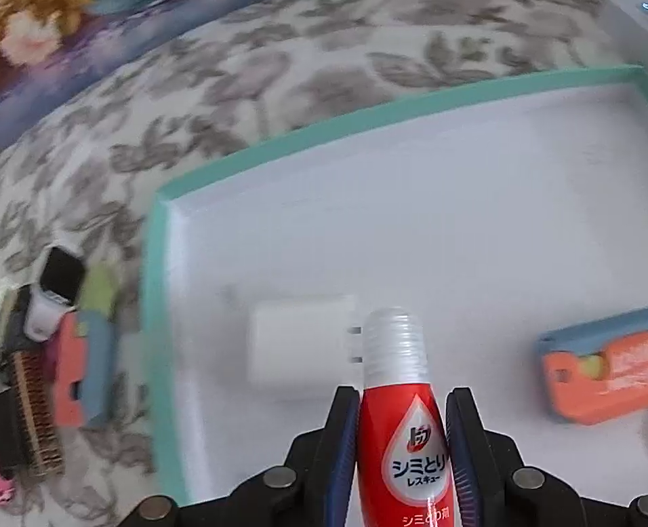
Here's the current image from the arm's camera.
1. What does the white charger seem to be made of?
Plastic
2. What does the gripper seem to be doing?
Picking up or placing a red tube
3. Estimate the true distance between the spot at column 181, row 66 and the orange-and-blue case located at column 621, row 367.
382mm.
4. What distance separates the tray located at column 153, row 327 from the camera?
194mm.
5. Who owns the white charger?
Can't tell from the photo
